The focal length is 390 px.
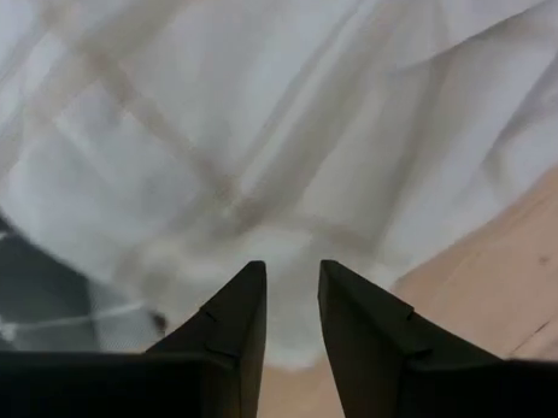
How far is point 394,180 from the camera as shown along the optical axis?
151 mm

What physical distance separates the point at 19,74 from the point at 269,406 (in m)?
0.161

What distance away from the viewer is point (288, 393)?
0.170 metres

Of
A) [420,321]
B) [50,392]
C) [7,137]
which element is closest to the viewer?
[50,392]

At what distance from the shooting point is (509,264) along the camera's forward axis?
16.0 cm

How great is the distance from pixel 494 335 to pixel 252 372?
0.132 metres

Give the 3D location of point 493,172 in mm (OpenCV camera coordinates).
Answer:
(80, -14, 153)

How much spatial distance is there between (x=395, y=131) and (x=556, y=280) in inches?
3.43

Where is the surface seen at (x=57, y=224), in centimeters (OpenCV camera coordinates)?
(-7.2, 0.5, 12.0)

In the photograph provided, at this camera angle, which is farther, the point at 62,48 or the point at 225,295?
the point at 62,48

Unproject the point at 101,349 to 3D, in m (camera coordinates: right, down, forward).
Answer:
(-0.064, 0.051, 0.134)

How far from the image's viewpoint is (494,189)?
0.154m

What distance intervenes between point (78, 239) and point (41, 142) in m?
0.033

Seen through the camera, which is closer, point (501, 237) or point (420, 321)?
point (420, 321)

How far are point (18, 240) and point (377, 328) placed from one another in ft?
0.425

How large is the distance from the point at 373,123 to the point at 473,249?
0.065m

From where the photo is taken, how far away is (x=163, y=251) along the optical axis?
0.132 metres

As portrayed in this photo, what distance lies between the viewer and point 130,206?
126 mm

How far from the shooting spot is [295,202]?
14.9 centimetres

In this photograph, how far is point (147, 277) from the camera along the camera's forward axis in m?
0.131

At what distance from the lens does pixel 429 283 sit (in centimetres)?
16.2

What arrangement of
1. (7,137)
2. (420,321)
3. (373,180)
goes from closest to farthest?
(420,321), (7,137), (373,180)

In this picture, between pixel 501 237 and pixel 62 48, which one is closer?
pixel 62 48
